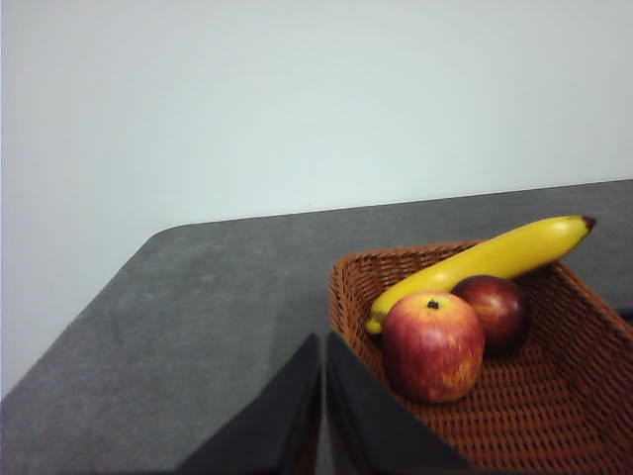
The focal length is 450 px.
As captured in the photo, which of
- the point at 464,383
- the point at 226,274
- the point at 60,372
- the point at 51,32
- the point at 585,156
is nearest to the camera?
the point at 464,383

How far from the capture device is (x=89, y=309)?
0.507 metres

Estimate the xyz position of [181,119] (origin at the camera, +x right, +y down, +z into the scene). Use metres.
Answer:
(-0.214, -0.179, 0.676)

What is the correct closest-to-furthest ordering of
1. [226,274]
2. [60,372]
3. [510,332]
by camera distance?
[510,332] → [60,372] → [226,274]

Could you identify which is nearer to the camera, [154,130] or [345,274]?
[345,274]

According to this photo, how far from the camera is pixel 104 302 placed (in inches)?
20.43

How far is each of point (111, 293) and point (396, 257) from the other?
0.345 m

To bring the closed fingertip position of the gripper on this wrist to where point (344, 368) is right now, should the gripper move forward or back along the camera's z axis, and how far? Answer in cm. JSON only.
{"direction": "back", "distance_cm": 2.5}

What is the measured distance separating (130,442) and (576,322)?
0.333 metres

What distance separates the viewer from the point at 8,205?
2.346 ft

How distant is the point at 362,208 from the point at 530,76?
1.036 ft

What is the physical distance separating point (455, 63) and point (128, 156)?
1.676ft

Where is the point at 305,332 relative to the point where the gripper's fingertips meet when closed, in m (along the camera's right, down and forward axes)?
(-0.019, 0.060, 0.303)

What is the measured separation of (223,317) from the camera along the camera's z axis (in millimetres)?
465

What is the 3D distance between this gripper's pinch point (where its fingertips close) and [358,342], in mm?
209

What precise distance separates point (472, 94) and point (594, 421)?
1.679ft

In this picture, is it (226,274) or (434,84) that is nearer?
(226,274)

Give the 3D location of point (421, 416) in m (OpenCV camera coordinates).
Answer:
(0.067, 0.122, 0.309)

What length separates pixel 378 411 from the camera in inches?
3.22

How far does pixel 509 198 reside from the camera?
2.344 feet

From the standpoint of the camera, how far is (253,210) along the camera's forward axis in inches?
28.87

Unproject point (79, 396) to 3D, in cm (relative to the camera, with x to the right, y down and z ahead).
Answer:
(-20.1, 13.0, 37.2)

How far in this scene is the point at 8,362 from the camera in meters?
0.827

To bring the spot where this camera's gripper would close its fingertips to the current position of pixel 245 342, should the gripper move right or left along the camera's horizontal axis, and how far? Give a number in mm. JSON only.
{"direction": "left", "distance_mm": 74}

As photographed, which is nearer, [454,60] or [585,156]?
[454,60]

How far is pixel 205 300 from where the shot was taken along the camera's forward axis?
1.647 feet

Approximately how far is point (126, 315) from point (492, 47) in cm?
60.1
